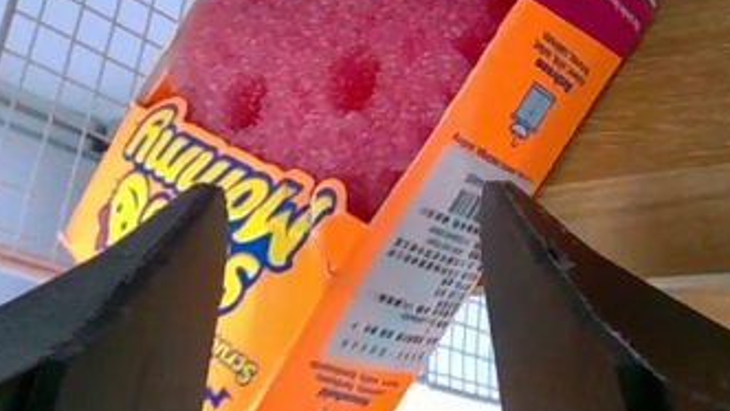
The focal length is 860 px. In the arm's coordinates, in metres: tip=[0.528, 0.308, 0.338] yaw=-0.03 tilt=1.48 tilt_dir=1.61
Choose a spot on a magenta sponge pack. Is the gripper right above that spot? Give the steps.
Magenta sponge pack: at (372, 141)
Spot straight below the gripper: (425, 241)
Offset right in the image ≈ -0.006 m
Offset up in the image ≈ 0.020 m
Image right, in the arm's axes = (cos(yaw), sin(yaw)) = (cos(-0.03), sin(-0.03)) = (1.000, -0.030)
Image up, in the arm's axes = (-sin(yaw), cos(yaw)) = (0.030, 1.000)
Move = offset right × image right + offset up × image up = -0.006 × (1.000, -0.030) + 0.020 × (0.030, 1.000) = (-0.005, 0.020) m
New position = tip + move = (0.528, 0.308) + (-0.005, 0.020) = (0.523, 0.328) m
Distance to move = √((-0.005)² + 0.020²) = 0.021 m
Lined up (within 0.02 m)? 0.021 ≥ 0.02, so no
